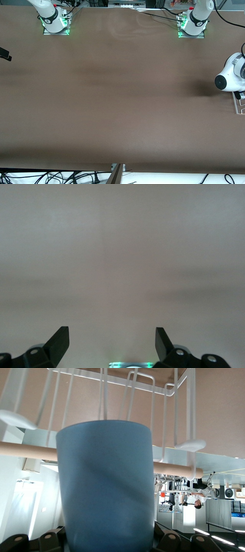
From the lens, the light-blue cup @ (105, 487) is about 8.9 cm away.
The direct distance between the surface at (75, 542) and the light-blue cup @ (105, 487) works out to 4.3 cm.
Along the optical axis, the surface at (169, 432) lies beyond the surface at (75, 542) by 37.5 cm.
